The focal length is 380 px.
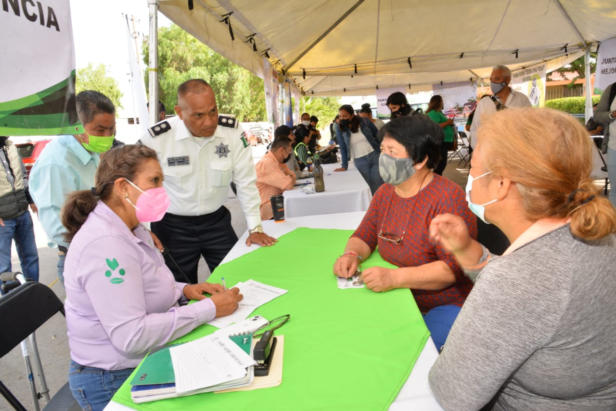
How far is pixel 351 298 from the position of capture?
1437mm

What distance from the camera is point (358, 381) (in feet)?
3.18

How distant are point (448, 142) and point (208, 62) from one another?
24133 mm

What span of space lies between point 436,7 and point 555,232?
559cm

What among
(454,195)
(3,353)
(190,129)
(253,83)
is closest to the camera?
(3,353)

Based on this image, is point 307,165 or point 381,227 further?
point 307,165

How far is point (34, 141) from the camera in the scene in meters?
11.8

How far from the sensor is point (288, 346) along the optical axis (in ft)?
3.79

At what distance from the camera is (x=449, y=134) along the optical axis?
23.1ft

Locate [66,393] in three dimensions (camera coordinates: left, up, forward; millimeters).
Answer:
(1005, -781, 1577)

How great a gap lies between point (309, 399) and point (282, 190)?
3.17 meters

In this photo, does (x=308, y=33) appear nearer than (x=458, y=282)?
No

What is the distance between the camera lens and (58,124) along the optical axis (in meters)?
1.50

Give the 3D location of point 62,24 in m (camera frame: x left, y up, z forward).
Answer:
(0.97, 0.71, 1.50)

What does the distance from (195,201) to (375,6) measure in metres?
4.50

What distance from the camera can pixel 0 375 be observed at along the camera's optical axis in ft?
8.54

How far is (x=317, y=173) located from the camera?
381 cm

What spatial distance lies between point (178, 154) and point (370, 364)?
1.91 m

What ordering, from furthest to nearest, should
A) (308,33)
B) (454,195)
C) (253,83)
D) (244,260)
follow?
(253,83), (308,33), (244,260), (454,195)

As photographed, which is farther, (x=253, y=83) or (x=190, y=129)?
(x=253, y=83)

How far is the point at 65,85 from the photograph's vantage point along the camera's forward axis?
1.52 m

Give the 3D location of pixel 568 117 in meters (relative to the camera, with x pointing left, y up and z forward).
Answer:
(-0.63, 0.21, 0.92)

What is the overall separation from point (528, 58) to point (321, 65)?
4.00m
